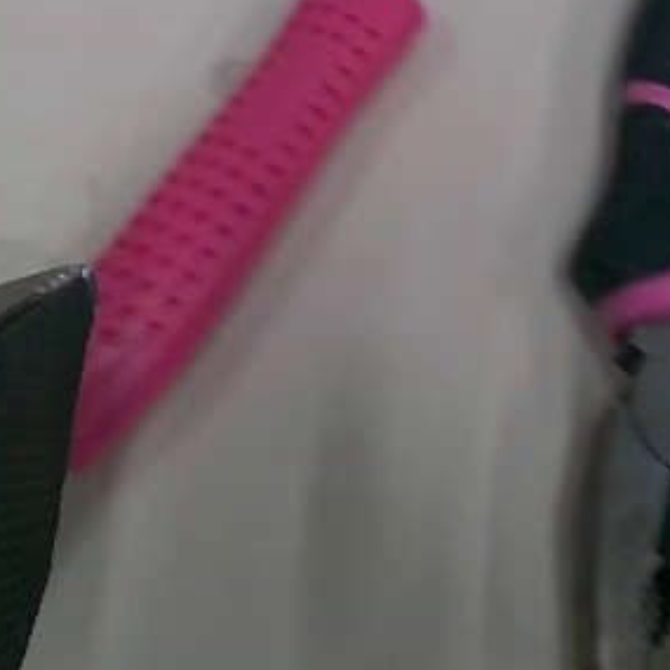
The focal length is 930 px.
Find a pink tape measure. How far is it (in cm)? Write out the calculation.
Position in the image: (184, 250)
Edge pixels: (165, 174), (264, 243)
Size in the image = √((264 - 165)² + (243 - 174)²) = 121 px
Physical size ≈ 2.0 cm
Depth = focal length × physical size / size in the image = 930 × 2.0 / 121 = 15.4 cm
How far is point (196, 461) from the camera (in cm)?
14.5
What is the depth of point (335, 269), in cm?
16.1
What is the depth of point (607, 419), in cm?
14.8
